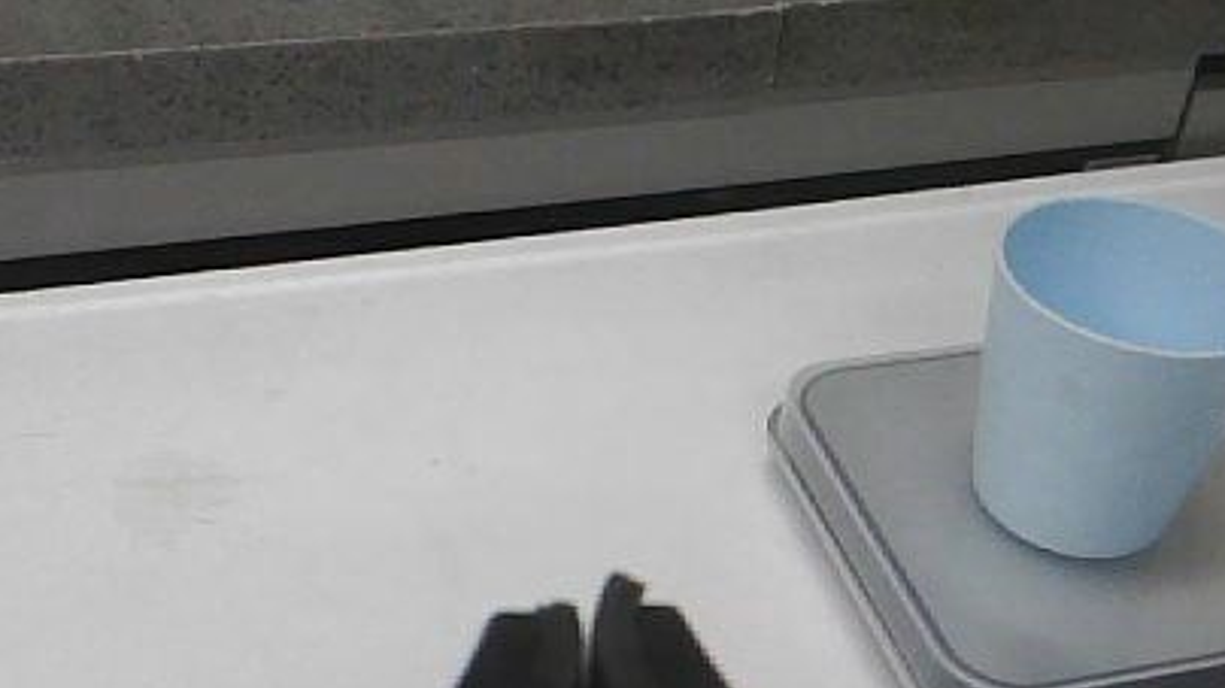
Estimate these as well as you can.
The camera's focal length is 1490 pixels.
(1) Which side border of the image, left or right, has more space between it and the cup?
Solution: left
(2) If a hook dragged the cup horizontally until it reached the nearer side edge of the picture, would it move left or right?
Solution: right
